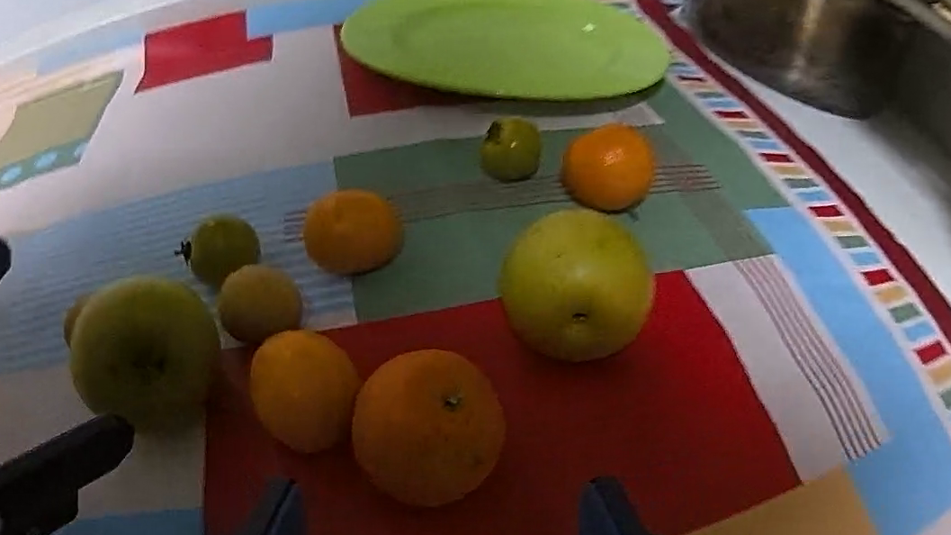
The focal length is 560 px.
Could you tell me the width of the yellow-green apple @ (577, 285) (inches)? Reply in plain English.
The real width of the yellow-green apple @ (577, 285) is roughly 1.9 inches.
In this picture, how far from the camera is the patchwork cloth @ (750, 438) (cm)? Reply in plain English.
The patchwork cloth @ (750, 438) has a depth from the camera of 16.6 centimetres.
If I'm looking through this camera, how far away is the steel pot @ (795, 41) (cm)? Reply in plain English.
The steel pot @ (795, 41) is at a depth of 30.4 centimetres.
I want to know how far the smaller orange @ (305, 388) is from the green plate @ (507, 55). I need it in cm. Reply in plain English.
A string stretched from the smaller orange @ (305, 388) to the green plate @ (507, 55) would measure 28.3 centimetres.
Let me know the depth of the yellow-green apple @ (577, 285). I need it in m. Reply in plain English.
The yellow-green apple @ (577, 285) has a depth from the camera of 0.157 metres.
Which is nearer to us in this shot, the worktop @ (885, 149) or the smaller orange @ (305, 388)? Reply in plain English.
Between the smaller orange @ (305, 388) and the worktop @ (885, 149), the nearer to the camera turns out to be the smaller orange.
